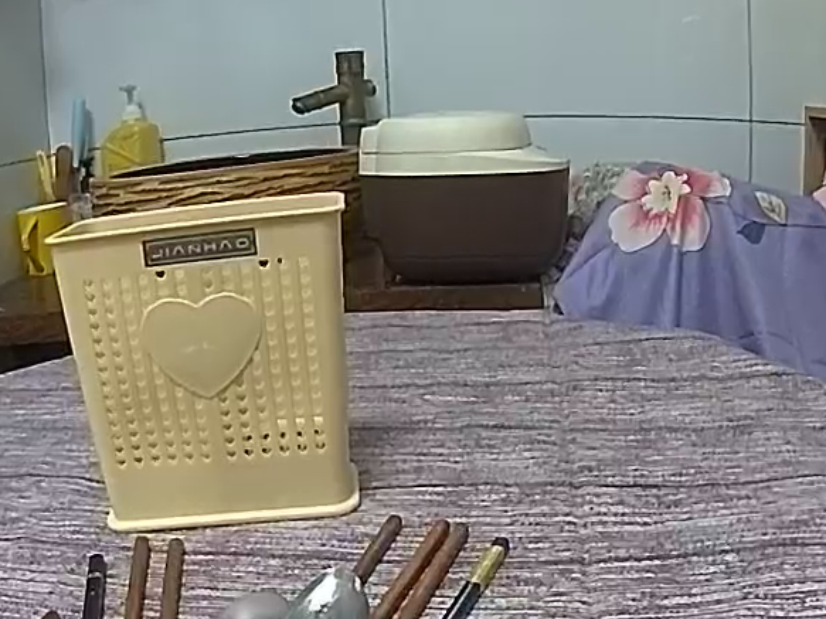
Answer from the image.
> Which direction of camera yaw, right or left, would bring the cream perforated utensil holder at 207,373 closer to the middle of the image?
Left
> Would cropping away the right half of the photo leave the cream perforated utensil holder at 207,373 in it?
Yes
